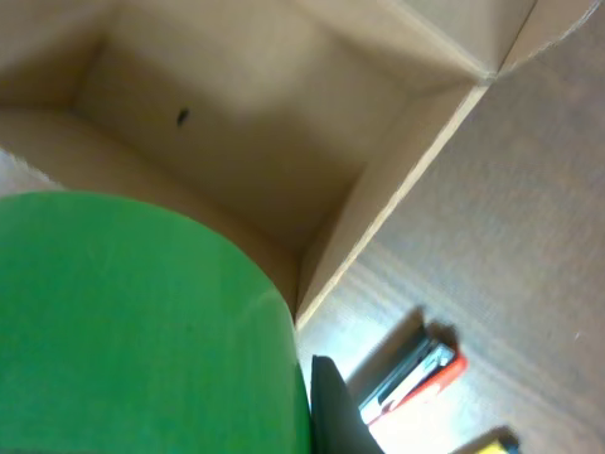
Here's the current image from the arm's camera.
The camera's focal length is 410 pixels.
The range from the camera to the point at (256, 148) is 26.9 centimeters.
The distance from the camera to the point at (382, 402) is 30.2 centimeters.
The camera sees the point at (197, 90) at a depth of 26.0 centimeters.
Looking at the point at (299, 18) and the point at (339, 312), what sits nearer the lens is the point at (299, 18).
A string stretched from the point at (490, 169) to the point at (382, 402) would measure 18.2 centimeters.
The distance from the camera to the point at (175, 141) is 26.8 centimeters.
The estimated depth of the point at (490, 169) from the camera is 26.8 centimeters.
